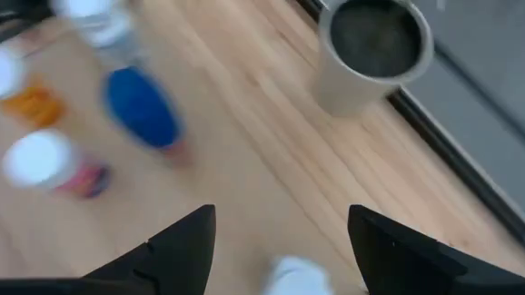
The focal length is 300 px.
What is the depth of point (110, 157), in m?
0.283
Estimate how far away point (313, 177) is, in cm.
44.3
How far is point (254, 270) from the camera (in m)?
0.264
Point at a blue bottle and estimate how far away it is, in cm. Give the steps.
Location: (143, 107)
Edge pixels: (110, 72), (173, 143)
Size in the image = √((173 − 110)² + (143 − 72)²) = 95 px
True size ≈ 6.5 cm
Distance from the camera = focal length × true size / size in the image = 300 × 6.5 / 95 = 20.5 cm
